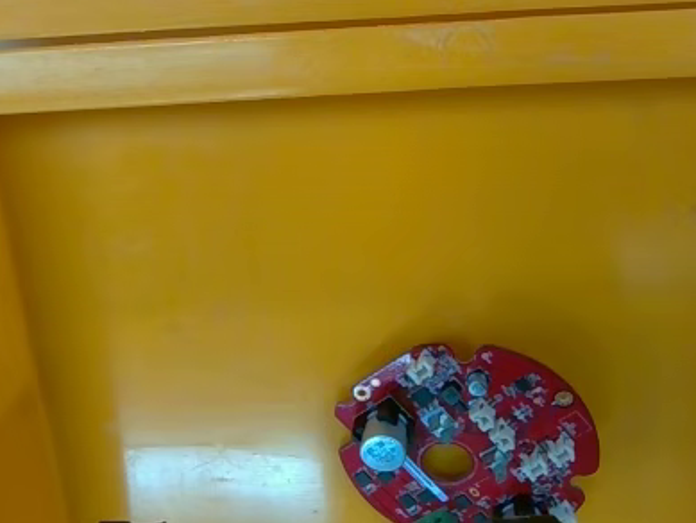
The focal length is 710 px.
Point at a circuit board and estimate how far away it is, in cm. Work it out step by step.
Location: (466, 445)
Endpoints: (349, 478), (587, 411)
Apparent size = √((587 - 349)² + (478 - 411)²) = 247 px
True size ≈ 9.1 cm
Distance = focal length · true size / apparent size = 710 · 9.1 / 247 = 26.2 cm
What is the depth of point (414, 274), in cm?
24.4
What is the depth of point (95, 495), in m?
0.28
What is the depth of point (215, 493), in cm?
27.5
